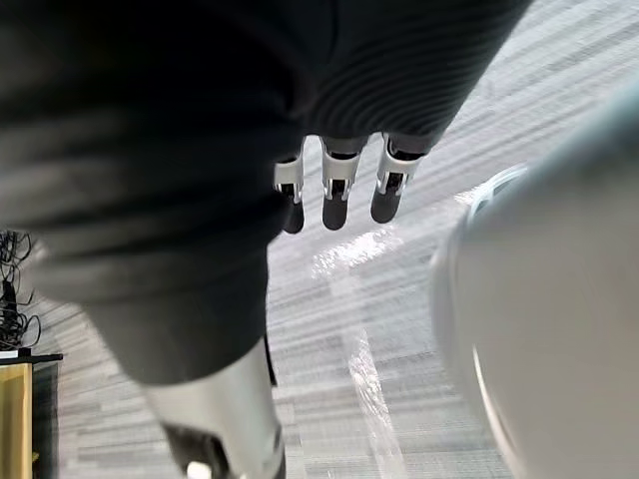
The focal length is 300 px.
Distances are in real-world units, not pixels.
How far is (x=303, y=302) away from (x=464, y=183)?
0.40m

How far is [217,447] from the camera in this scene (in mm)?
70

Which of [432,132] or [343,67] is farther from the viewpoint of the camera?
[432,132]

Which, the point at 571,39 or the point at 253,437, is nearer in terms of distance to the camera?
the point at 253,437

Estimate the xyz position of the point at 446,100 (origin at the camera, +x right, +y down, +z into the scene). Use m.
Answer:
(0.036, -0.041, 0.081)

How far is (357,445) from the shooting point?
0.56m

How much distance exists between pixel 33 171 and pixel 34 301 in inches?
70.88

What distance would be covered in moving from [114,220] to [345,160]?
0.372 feet

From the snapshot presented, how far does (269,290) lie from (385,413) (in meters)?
0.35

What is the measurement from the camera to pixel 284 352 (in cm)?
67.2

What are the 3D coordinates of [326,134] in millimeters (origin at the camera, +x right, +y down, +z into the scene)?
(4, -34, 86)

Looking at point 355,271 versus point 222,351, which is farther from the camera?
point 355,271

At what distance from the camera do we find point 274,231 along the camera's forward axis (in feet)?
0.21

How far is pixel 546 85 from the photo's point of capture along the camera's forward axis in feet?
1.61

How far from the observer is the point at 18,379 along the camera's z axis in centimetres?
104.2

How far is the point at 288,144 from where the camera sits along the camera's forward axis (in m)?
0.06

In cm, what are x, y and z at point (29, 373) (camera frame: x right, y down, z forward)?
(-101.0, 43.3, 106.4)

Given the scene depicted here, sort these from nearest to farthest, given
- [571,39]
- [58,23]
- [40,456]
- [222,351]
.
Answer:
[58,23]
[222,351]
[571,39]
[40,456]

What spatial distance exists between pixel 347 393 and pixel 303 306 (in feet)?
0.64

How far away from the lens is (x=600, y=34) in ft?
1.52

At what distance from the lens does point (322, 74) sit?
0.205ft

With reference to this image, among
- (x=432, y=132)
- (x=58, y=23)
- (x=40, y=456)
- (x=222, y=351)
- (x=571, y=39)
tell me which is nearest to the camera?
(x=58, y=23)

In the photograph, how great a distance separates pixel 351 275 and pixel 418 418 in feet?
0.91
